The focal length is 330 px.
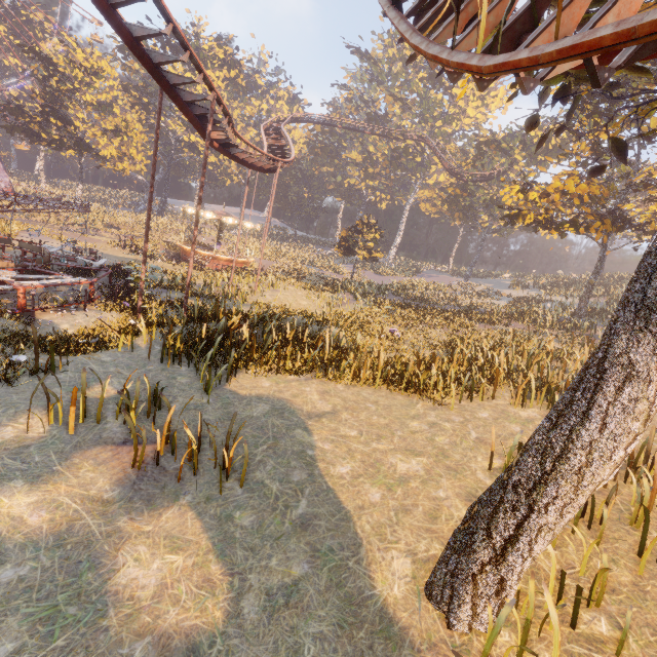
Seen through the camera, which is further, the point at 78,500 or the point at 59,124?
the point at 59,124

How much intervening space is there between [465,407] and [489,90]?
2488 inches

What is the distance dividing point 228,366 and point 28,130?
1786 inches

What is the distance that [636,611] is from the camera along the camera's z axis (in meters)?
4.34

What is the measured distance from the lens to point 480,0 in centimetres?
634

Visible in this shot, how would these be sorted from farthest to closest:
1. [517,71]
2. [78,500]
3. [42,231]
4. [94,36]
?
[94,36]
[42,231]
[78,500]
[517,71]

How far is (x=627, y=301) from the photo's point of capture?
3.03 m

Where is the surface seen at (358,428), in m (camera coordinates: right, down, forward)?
(0.77, 2.55, 8.38)

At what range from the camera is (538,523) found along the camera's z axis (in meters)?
3.33

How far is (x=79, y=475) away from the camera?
5473 millimetres

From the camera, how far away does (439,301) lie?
1127 inches

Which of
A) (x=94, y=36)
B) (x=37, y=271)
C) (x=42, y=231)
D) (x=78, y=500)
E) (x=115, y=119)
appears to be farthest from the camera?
(x=94, y=36)

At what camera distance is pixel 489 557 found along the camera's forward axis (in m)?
3.68

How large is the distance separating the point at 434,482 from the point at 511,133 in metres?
46.5

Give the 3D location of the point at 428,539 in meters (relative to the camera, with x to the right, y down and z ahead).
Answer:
(1.60, 3.38, 5.26)

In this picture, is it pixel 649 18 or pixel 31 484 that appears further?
pixel 31 484

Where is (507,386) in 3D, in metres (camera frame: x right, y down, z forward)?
(6.41, 2.07, 11.75)

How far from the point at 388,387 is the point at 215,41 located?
69135 mm

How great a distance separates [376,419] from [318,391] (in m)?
2.12

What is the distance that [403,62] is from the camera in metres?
55.9

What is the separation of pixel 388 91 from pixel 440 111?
32.5ft

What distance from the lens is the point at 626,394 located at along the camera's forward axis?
2.91 m
